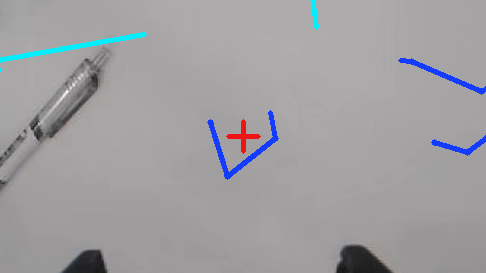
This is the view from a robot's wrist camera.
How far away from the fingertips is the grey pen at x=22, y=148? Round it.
0.24 m
